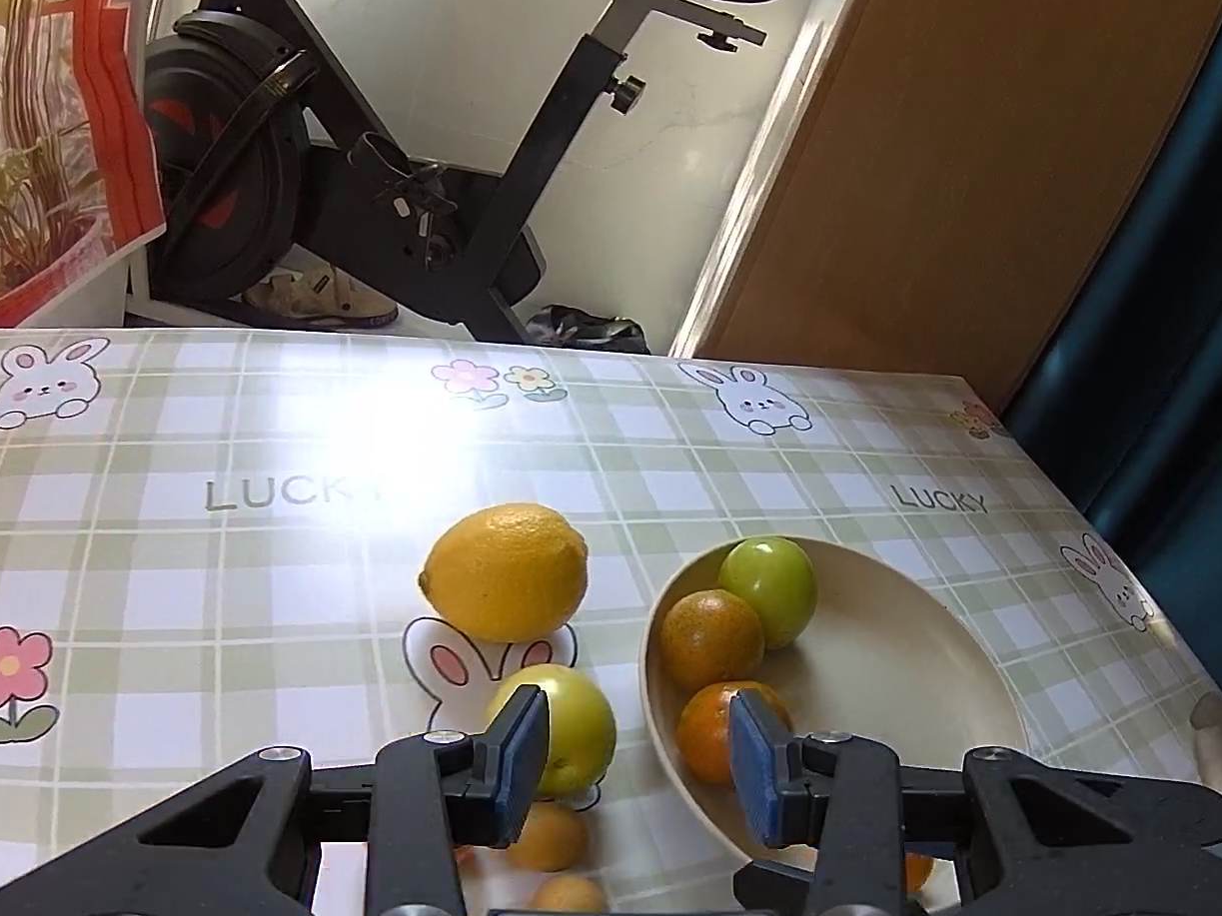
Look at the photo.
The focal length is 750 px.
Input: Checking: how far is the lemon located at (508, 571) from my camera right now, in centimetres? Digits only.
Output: 26.7
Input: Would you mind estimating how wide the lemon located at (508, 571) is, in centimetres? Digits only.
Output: 5.8
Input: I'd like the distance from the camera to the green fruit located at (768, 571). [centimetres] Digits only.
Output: 31.5
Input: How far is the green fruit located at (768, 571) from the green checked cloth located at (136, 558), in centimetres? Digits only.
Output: 27.1
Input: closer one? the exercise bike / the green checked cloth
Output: green checked cloth
